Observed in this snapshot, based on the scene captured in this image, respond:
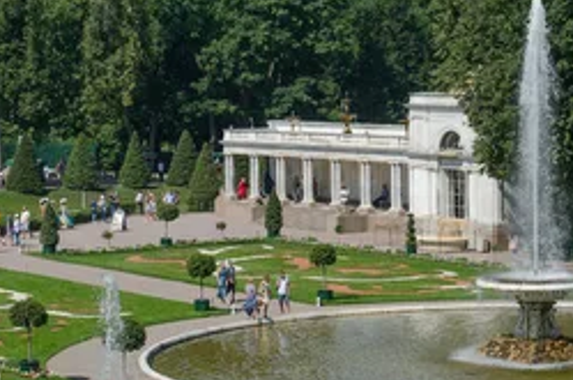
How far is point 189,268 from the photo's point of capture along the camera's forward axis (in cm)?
5303

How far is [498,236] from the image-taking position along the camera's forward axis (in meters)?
67.8

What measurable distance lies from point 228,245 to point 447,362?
28.6 m

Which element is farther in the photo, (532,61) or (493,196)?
(493,196)

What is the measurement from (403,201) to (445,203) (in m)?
7.81

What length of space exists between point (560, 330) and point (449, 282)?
10234mm

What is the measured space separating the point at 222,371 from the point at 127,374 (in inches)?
96.0

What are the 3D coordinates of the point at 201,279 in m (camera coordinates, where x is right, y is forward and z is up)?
(-2.69, 53.49, -2.83)

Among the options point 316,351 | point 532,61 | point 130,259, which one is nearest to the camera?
point 316,351

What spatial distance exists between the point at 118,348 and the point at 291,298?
12.9 metres

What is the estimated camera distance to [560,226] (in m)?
63.4

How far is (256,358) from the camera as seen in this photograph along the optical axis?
145 ft

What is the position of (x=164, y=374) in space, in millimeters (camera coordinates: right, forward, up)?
(-3004, 41792, -4531)

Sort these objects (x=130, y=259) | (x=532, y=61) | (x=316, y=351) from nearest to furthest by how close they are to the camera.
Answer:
(x=316, y=351), (x=532, y=61), (x=130, y=259)

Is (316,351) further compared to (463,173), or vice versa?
(463,173)

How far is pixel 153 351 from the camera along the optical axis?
44.6 metres

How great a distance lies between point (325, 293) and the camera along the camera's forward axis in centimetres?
5396

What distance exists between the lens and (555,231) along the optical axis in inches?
2492

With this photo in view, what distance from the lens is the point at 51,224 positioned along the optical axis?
6844cm

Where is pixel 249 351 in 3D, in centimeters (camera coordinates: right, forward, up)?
(-99, 4542, -430)

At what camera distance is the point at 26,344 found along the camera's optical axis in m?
46.0

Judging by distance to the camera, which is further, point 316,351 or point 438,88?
point 438,88

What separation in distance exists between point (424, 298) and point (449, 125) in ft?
58.5
